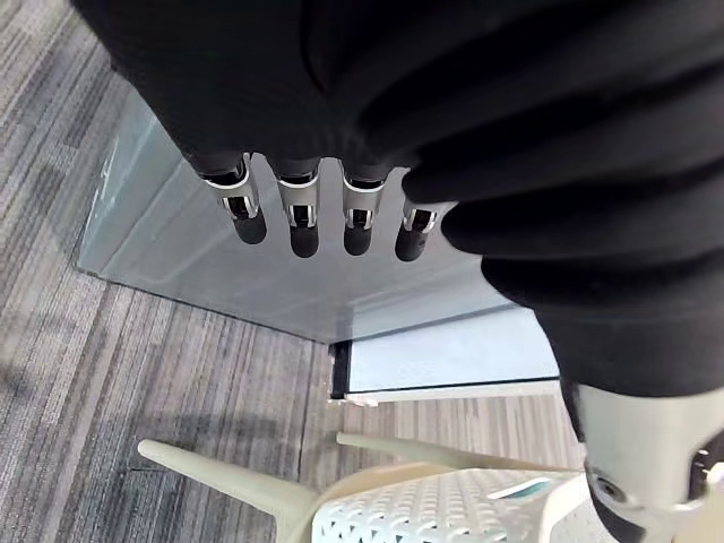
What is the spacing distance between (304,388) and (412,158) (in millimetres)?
762

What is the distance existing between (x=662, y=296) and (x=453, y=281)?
1.403ft

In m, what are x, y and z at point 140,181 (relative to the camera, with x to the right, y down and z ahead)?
(-0.201, -0.087, 0.296)

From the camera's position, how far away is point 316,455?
750mm

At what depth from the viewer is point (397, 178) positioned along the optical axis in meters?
0.288

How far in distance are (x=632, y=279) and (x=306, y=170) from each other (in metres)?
0.117

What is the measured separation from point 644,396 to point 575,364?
0.020 meters

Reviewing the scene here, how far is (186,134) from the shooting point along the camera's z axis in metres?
0.077

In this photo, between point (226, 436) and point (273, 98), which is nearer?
point (273, 98)

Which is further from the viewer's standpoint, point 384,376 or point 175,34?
point 384,376

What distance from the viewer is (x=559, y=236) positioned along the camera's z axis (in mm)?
60

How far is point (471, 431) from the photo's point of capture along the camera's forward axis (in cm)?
113.7

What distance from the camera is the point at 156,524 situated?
20.61 inches

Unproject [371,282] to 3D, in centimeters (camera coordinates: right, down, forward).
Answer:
(-0.1, 0.0, 50.0)

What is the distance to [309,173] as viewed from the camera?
14.6 centimetres

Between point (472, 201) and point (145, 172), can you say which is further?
point (145, 172)

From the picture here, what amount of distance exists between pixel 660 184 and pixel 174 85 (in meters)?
0.082

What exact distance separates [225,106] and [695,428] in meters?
0.155

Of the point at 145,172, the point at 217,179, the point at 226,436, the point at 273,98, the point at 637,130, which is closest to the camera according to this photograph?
the point at 637,130

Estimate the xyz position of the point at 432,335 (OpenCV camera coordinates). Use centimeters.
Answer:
(11.7, 10.3, 65.9)

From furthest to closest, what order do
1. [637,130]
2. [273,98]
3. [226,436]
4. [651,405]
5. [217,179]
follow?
1. [226,436]
2. [217,179]
3. [651,405]
4. [273,98]
5. [637,130]

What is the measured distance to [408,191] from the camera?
72mm

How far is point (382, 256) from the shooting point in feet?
1.401
